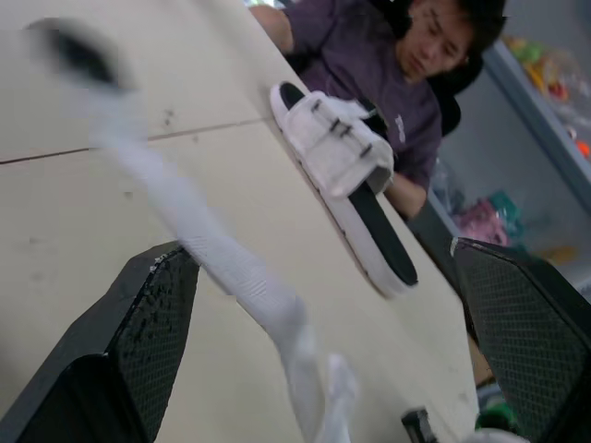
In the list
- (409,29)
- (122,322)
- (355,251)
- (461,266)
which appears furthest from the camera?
(409,29)

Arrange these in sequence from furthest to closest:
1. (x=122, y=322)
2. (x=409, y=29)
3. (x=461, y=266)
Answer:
(x=409, y=29) > (x=461, y=266) > (x=122, y=322)

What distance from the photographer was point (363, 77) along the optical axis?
3.016 feet

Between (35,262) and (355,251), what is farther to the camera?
(355,251)

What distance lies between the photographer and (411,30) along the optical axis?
2.900 feet

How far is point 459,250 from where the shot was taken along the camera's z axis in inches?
4.04

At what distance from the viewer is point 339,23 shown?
89.9 cm

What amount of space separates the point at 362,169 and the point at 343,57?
26.34 inches

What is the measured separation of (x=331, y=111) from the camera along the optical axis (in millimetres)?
350

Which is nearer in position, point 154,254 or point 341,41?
point 154,254

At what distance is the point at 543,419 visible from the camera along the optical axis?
0.067 metres

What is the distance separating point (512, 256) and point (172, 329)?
76mm

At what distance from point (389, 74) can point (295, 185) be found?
0.744 m

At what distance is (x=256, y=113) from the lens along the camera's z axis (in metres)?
0.352

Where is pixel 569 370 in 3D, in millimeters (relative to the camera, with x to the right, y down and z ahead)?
(46, 25, 61)

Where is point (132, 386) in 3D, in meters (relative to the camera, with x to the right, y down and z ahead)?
(-0.028, 0.028, 0.062)

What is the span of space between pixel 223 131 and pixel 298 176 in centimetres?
9.1

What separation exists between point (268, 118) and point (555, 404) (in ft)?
1.121

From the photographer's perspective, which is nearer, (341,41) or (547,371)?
(547,371)

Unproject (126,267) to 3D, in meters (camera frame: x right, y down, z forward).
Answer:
(-0.035, 0.009, 0.074)

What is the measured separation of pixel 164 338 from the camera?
0.074 meters

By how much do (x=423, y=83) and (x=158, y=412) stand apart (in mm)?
1092

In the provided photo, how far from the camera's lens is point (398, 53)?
0.927 m
